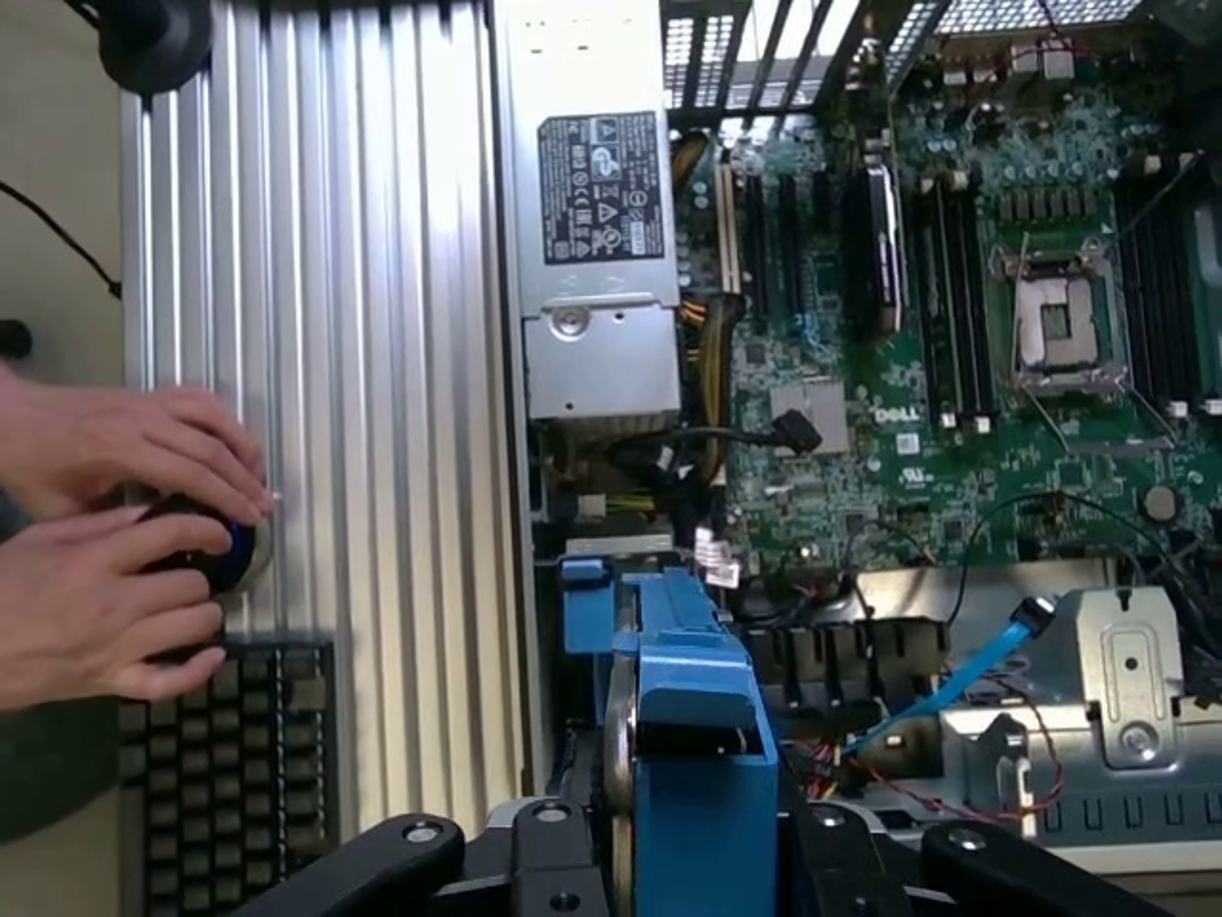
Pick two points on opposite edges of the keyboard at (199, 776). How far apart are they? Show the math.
True span ≈ 12.2 cm
Edges: (123, 779), (335, 772)
Apparent span = √((335 − 123)² + (779 − 772)²) = 212 px
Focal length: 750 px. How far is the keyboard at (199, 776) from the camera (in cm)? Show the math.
Distance = focal length × true span ÷ apparent span = 750 × 12.2 ÷ 212 = 43.2 cm
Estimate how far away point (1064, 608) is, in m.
0.377
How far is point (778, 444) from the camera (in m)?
0.378
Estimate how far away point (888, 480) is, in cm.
45.4
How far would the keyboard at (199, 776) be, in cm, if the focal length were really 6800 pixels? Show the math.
Distance = focal length × true span ÷ apparent span = 6800 × 12.2 ÷ 212 = 391.3 cm
